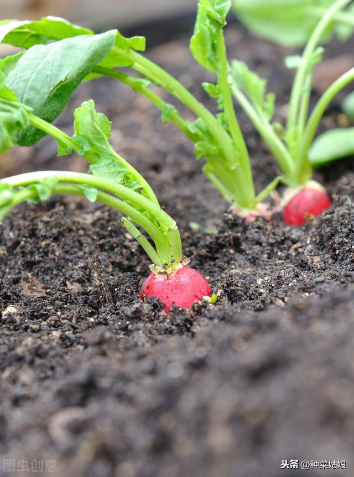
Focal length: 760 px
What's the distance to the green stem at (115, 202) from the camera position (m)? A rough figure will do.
Around 0.27 metres
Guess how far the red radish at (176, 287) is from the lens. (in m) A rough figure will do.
Around 0.28 metres
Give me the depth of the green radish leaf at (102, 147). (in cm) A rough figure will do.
Around 27 centimetres
